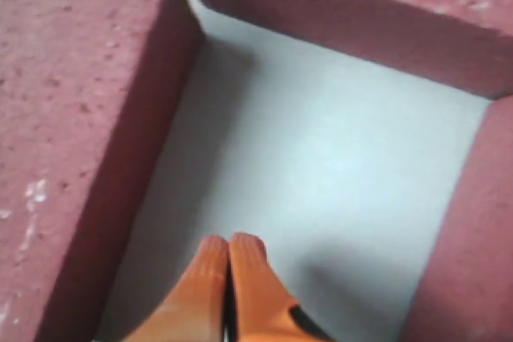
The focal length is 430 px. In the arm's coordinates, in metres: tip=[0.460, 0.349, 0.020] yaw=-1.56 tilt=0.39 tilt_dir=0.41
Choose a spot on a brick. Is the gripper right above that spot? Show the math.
Brick: pixel (75, 52)
Where the gripper would land: (245, 239)
Offset right in the image ≈ -0.042 m
Offset up in the image ≈ 0.058 m
Image right, in the arm's axes = (cos(yaw), sin(yaw)) = (cos(-1.56), sin(-1.56)) = (0.011, -1.000)
Image up, in the arm's axes = (-sin(yaw), cos(yaw)) = (1.000, 0.011)
Move = offset right · image right + offset up · image up = -0.042 · (0.011, -1.000) + 0.058 · (1.000, 0.011) = (0.058, 0.043) m
Target = tip + move = (0.460, 0.349) + (0.058, 0.043) = (0.518, 0.392) m
Distance to move = √(0.058² + 0.043²) = 0.072 m
Lined up (within 0.02 m)? 0.072 ≥ 0.02, so no
